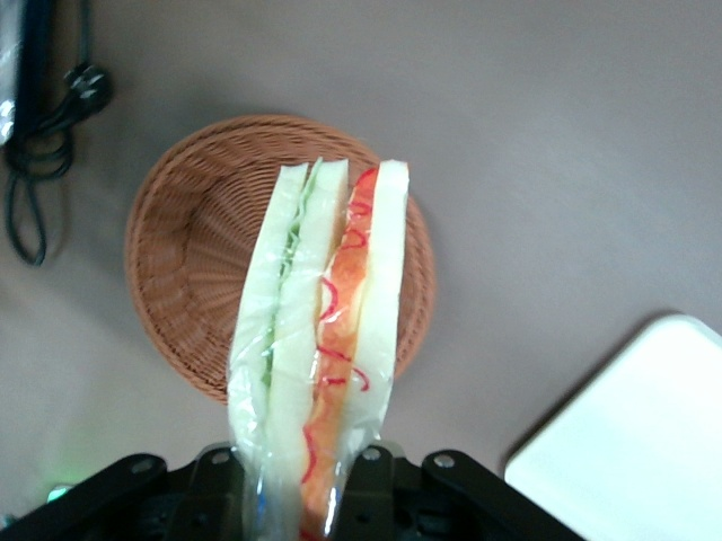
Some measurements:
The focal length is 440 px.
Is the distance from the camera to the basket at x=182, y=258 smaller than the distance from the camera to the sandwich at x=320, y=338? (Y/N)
N.

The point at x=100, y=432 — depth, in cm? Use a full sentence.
The estimated depth of the point at x=100, y=432 from the camera is 54.7 cm.

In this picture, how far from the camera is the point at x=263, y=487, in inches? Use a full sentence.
From the viewpoint of this photo, the point at x=263, y=487 is 4.5 in away.

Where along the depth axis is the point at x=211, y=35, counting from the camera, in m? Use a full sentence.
From the lens, the point at x=211, y=35 is about 0.405 m away.

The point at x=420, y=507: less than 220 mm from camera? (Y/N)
Y.

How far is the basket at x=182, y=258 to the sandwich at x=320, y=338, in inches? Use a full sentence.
The sandwich at x=320, y=338 lies at a distance from the basket at x=182, y=258 of about 14.6 in.

